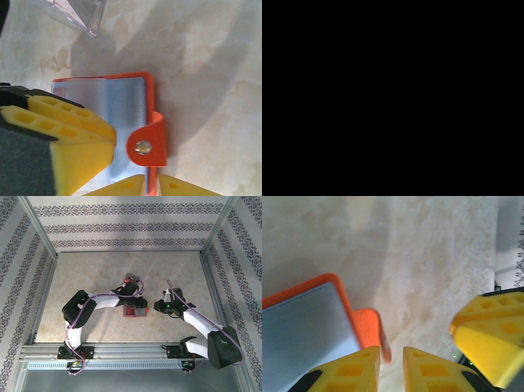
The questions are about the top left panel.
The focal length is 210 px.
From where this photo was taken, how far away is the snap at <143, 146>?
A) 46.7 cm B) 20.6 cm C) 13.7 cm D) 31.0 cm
C

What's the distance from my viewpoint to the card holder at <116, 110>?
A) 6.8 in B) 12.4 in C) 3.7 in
A

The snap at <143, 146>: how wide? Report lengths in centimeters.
1.1 cm

